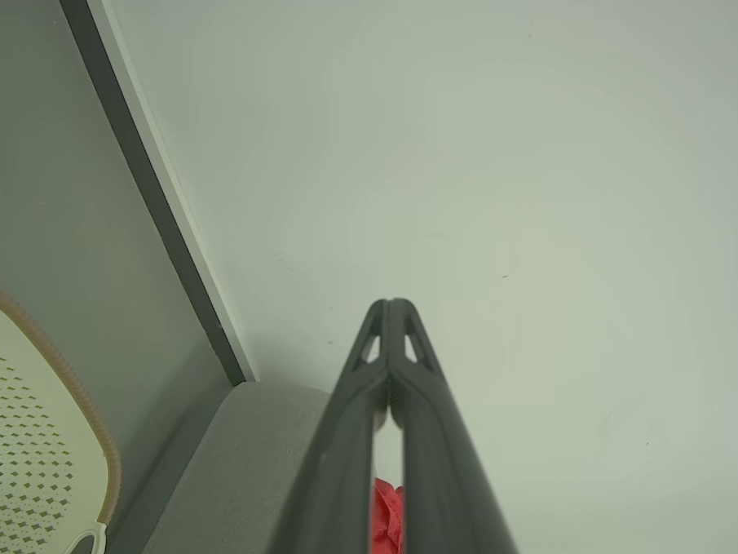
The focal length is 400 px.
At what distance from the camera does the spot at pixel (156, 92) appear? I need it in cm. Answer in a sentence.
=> That's 60.7cm.
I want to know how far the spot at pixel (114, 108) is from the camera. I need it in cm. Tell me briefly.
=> Depth: 62.3cm.
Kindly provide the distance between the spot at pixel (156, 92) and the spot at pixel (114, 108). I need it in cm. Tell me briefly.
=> About 7.7cm, straight-line.
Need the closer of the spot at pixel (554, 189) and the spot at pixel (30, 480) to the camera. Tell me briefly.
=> The spot at pixel (30, 480), I think.
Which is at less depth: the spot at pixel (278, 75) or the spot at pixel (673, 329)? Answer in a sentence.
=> It looks like the spot at pixel (278, 75) is nearer.
